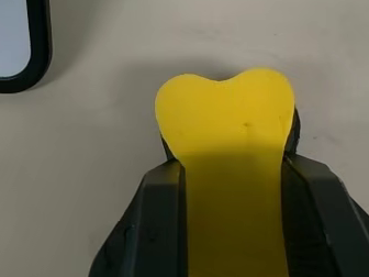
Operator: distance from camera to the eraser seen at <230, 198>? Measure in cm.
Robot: 9.0 centimetres
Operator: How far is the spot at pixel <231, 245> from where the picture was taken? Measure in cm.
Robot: 9.0 centimetres
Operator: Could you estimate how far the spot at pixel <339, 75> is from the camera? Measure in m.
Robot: 0.111 metres
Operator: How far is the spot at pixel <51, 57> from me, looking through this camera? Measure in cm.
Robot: 10.7 centimetres
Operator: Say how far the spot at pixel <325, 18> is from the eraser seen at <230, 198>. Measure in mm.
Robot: 54 millimetres
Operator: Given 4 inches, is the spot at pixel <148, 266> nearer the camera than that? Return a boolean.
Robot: true
